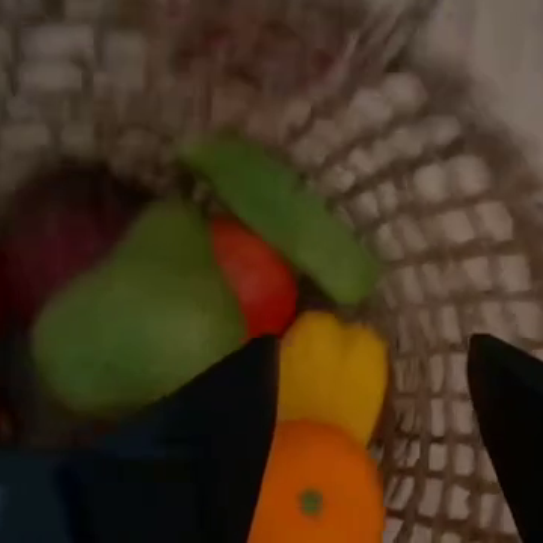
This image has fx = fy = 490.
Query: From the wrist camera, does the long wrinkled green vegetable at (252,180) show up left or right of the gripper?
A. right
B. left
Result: B
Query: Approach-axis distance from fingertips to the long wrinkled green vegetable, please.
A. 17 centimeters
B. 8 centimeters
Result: A
